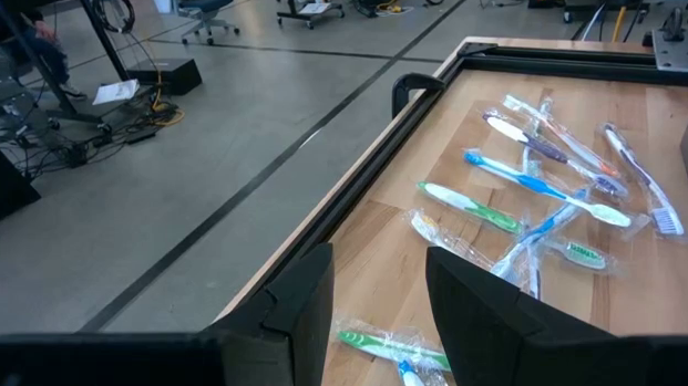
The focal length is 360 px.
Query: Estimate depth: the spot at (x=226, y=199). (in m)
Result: The spot at (x=226, y=199) appears at a camera distance of 1.84 metres.
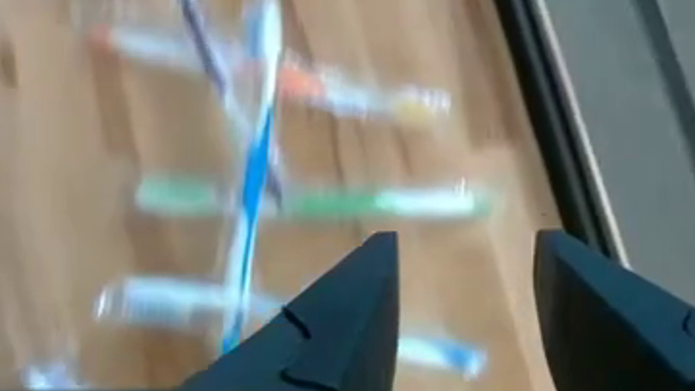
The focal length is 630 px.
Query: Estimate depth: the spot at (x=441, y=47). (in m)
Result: The spot at (x=441, y=47) appears at a camera distance of 0.38 metres.
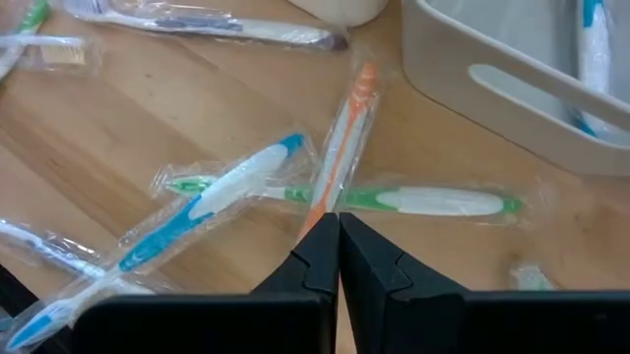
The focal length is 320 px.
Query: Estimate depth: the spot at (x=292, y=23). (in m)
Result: The spot at (x=292, y=23) appears at a camera distance of 0.19 metres.
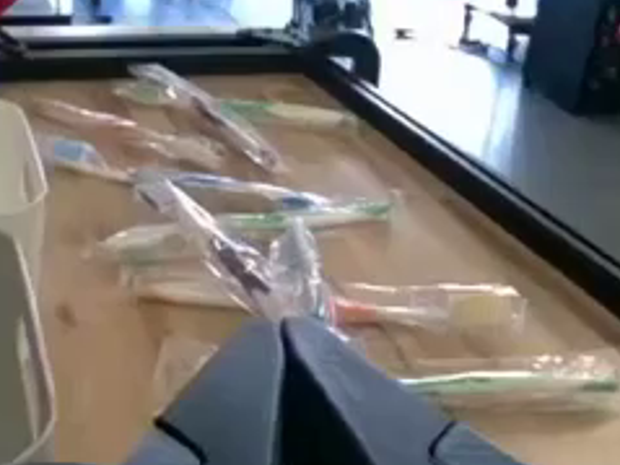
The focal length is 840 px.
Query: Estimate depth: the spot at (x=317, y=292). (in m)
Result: The spot at (x=317, y=292) appears at a camera distance of 0.39 metres.
